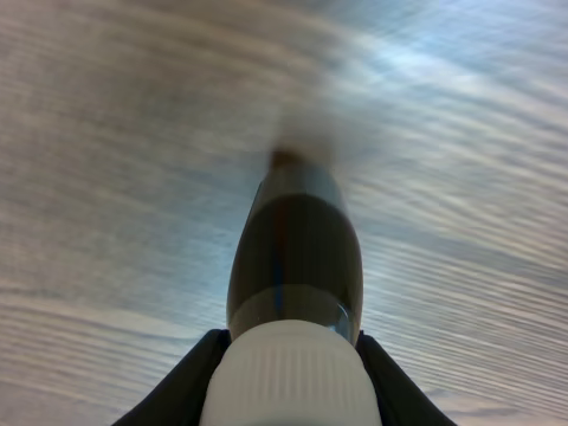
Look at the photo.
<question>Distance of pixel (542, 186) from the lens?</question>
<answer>about 15.9 cm</answer>
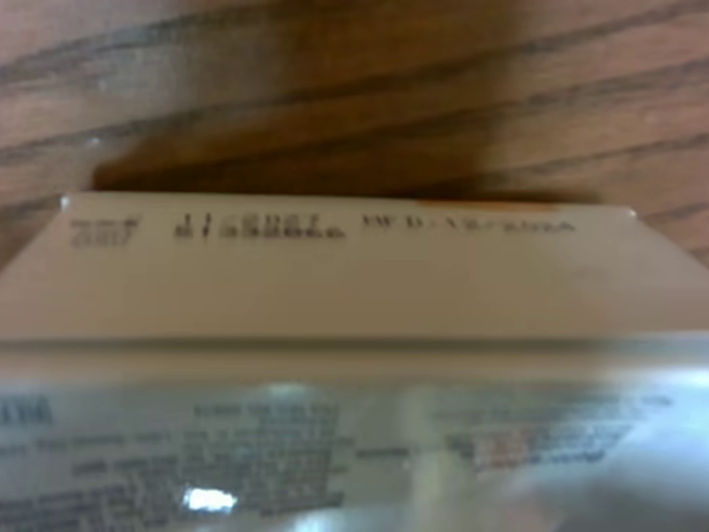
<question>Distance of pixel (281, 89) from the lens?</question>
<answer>about 6.3 cm</answer>
